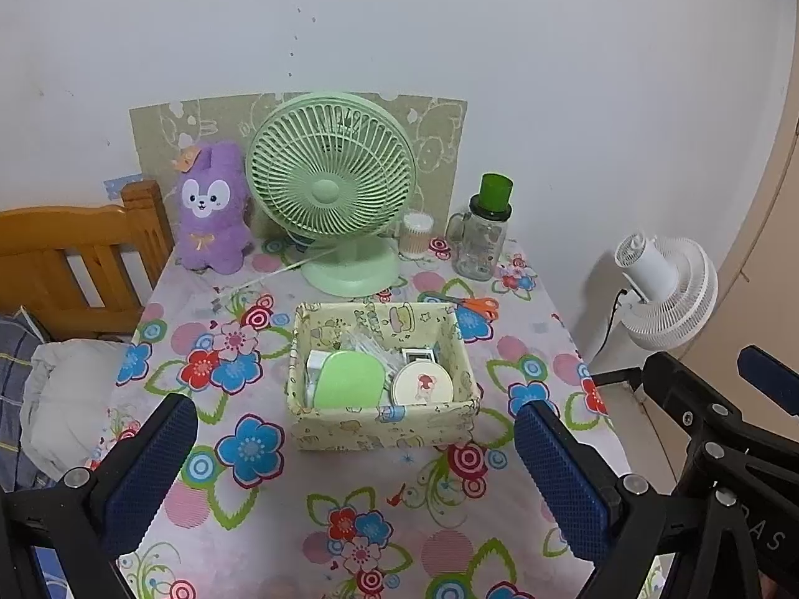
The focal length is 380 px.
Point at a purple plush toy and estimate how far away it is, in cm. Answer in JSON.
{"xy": [215, 236], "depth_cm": 61.5}
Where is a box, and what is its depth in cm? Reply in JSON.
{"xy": [412, 323], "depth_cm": 49.0}
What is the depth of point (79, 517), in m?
0.053
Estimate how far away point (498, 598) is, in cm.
28.2
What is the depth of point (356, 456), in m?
0.420
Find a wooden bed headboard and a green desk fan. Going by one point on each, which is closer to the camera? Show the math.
Wooden bed headboard: at (49, 232), depth ≈ 63.9 cm
Green desk fan: at (329, 162), depth ≈ 42.7 cm
Depths: 42.7 < 63.9
Answer: green desk fan
